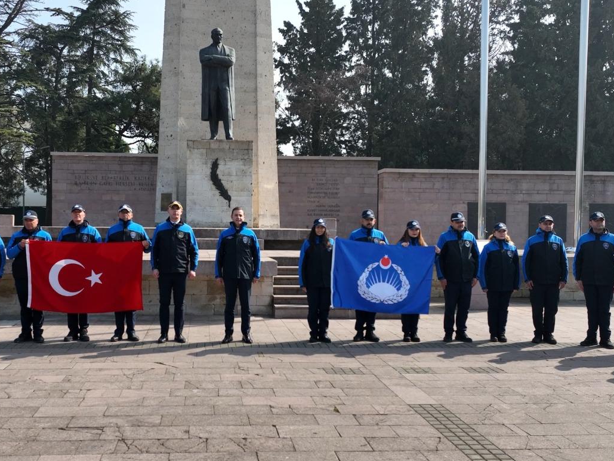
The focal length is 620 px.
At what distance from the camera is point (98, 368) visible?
6.36 metres

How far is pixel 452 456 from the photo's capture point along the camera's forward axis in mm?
4118

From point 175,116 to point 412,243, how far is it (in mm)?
9867

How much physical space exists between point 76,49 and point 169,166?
781 inches

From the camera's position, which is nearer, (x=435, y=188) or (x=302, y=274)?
(x=302, y=274)

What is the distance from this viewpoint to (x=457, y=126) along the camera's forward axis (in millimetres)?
36396

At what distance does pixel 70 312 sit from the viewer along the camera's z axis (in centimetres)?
795

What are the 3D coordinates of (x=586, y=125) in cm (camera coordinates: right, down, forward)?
(1548, -586, 3623)

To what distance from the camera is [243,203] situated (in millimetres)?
14291

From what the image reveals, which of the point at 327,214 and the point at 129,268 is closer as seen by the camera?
the point at 129,268

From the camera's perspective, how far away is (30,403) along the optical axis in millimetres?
4956

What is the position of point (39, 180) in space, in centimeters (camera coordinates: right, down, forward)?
(-1499, -283, 3350)

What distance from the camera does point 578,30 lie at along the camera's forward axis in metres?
36.0

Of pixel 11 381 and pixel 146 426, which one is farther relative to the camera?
pixel 11 381

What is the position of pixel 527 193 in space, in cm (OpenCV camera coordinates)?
(808, -135, 2377)

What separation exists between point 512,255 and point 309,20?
34.5m

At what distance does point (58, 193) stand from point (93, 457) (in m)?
20.1

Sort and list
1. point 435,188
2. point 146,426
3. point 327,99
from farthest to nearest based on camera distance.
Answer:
point 327,99
point 435,188
point 146,426

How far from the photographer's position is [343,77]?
37.0 meters

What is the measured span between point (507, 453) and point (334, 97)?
33735 millimetres

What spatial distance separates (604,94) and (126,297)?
1317 inches

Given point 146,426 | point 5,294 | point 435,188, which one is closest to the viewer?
point 146,426

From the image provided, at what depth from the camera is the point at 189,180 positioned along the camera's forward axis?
1413cm
